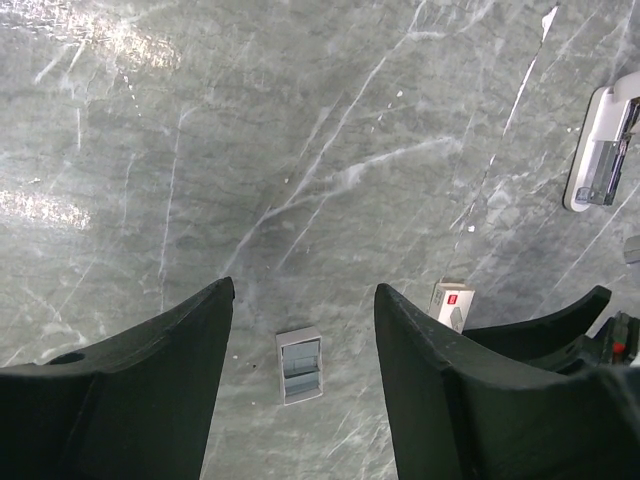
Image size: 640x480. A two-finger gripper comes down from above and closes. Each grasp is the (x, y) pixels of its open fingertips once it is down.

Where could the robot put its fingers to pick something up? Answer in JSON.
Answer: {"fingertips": [[262, 374], [330, 353]]}

